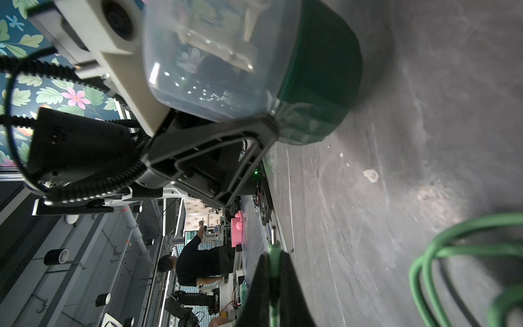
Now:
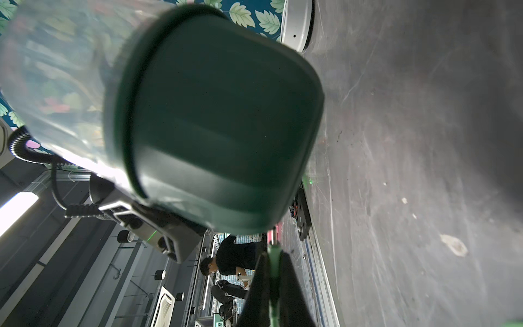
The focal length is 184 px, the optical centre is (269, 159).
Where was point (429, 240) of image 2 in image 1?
[357, 179]
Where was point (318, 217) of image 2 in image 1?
[279, 197]
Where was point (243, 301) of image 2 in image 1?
[206, 307]
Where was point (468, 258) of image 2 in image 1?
[379, 181]
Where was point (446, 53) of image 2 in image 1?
[364, 35]
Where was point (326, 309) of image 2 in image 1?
hidden
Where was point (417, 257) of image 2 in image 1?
[350, 196]
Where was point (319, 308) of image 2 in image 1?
hidden
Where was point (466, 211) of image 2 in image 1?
[377, 147]
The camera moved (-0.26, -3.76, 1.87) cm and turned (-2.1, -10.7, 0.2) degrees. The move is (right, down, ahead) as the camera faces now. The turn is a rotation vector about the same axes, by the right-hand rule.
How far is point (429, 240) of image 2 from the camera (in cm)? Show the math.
Same point in image 1: (357, 179)
Lens distortion: small
Corrected for the turn = (357, 179) rotated by (2.1, 10.7, -0.2) degrees = (404, 174)
Disparity in y = 174 - 240 = -66 px
Pixels from centre = 174 - 159 = 15 px
Depth = (focal length * move down - pixels from centre * move ahead) / disparity = (184 * (-3.76) - 15 * 1.87) / (-66) = (-691.84 - 28.05) / (-66) = -719.89 / (-66) = 10.9 cm
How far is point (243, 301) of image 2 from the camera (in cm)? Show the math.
Same point in image 1: (206, 307)
Lens distortion: small, but non-square pixels can throw off triangulation
Depth ~ 108.7 cm
